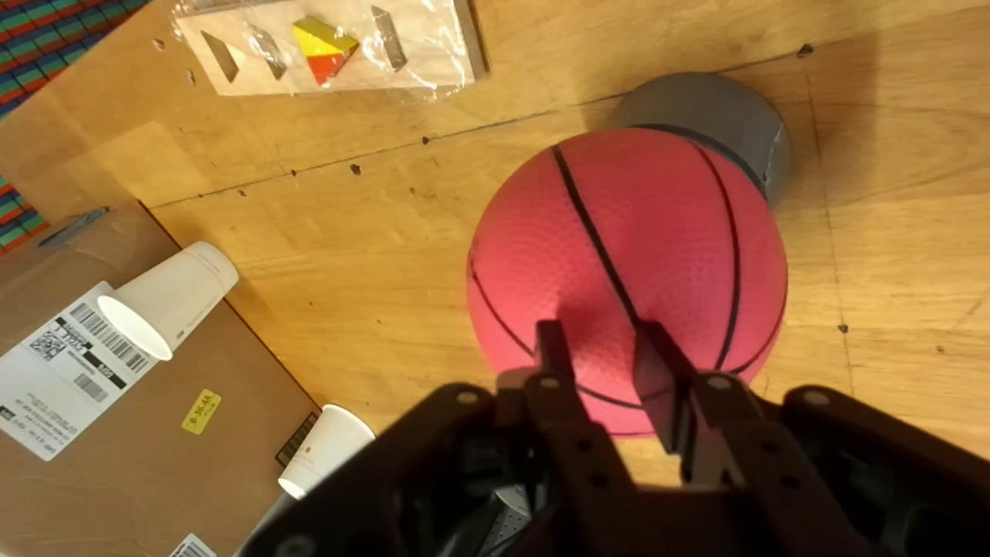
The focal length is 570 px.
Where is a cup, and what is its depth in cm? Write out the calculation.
Location: (156, 308)
Edge pixels: (127, 337), (206, 243)
Apparent span = √((206 - 127)² + (337 - 243)²) = 123 px
Actual span ≈ 12.6 cm
Depth = focal length × actual span / apparent span = 570 × 12.6 / 123 = 58.4 cm
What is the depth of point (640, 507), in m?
0.081
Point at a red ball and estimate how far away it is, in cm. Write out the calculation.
Location: (630, 203)
Edge pixels: (493, 199), (769, 351)
Apparent span = √((769 - 493)² + (351 - 199)²) = 315 px
Actual span ≈ 10.0 cm
Depth = focal length × actual span / apparent span = 570 × 10.0 / 315 = 18.1 cm
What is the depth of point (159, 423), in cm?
62.3
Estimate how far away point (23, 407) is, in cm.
53.0
